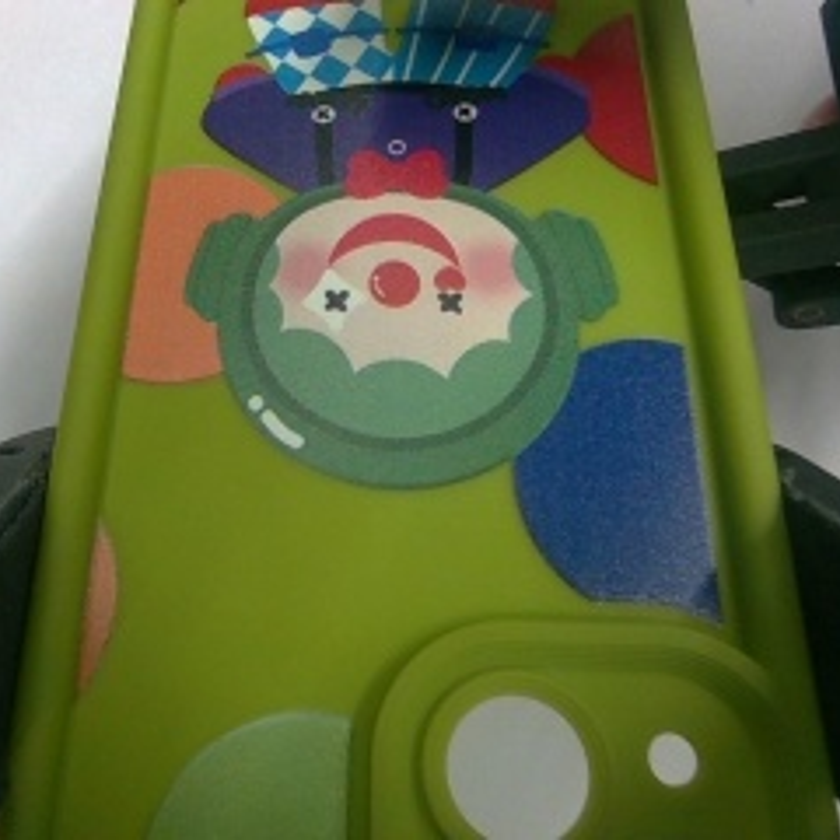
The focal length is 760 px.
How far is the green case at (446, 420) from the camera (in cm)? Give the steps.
Physical size: about 6.8 cm
Edges: (61, 420), (761, 420)
Size in the image = 761 - 61 = 700 px
Depth = focal length * physical size / size in the image = 760 * 6.8 / 700 = 7.4 cm
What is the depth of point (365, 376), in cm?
7.6
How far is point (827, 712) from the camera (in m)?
0.065
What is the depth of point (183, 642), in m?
0.071
